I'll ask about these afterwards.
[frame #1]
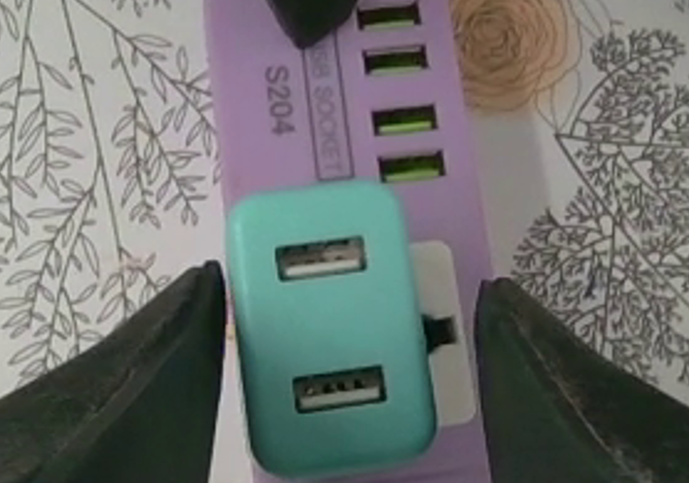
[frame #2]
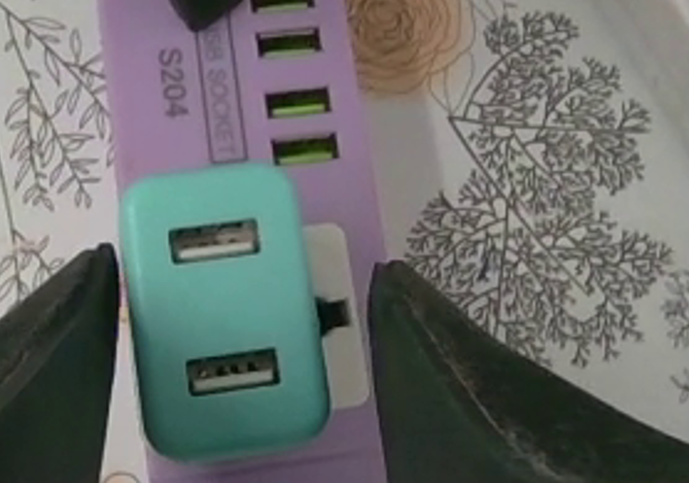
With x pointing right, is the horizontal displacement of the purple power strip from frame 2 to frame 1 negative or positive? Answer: positive
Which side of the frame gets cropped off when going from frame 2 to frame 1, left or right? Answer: right
